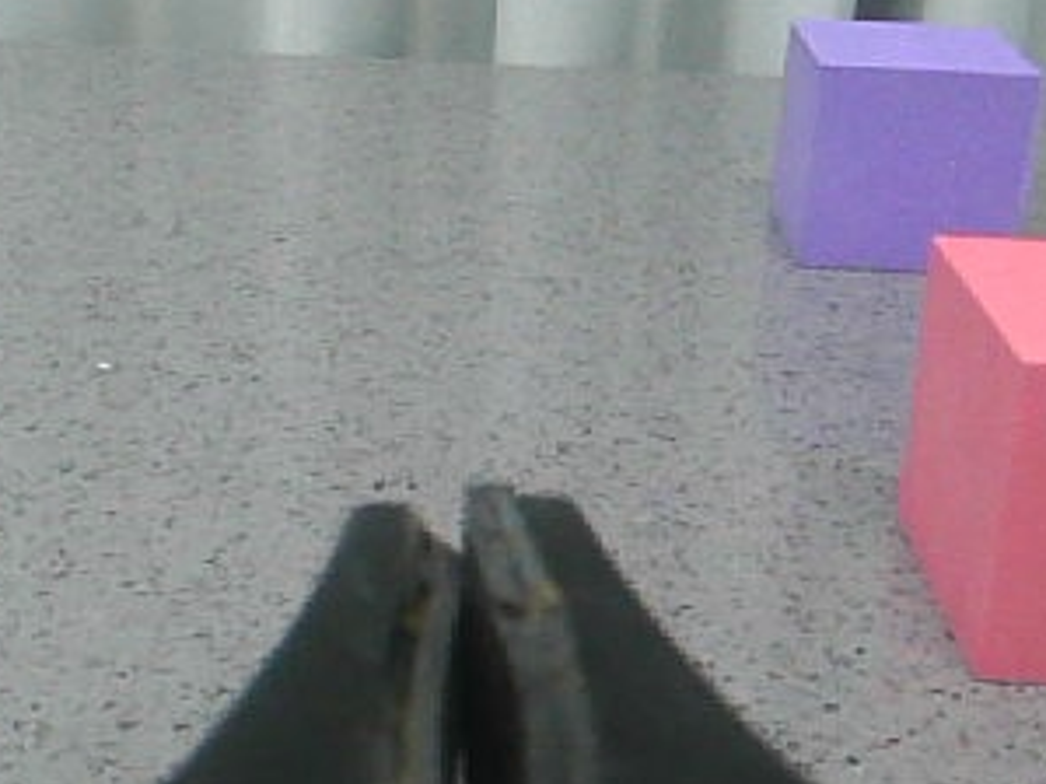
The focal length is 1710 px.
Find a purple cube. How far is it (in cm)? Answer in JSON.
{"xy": [907, 134], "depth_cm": 47.6}
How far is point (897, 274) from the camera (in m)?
0.49
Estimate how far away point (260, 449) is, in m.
0.37
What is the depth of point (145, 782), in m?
0.26
